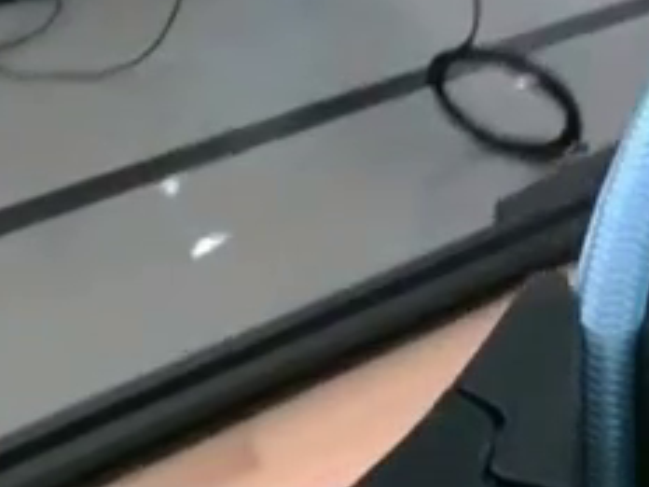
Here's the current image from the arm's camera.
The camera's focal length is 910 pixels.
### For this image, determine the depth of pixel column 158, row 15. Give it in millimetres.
2183 millimetres

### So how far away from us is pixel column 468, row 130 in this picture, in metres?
1.748 metres

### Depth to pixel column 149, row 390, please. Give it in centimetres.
30.2 centimetres

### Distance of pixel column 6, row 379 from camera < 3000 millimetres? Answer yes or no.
yes

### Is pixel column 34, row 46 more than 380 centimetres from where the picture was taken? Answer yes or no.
no

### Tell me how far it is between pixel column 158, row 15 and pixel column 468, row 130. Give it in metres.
0.850 metres

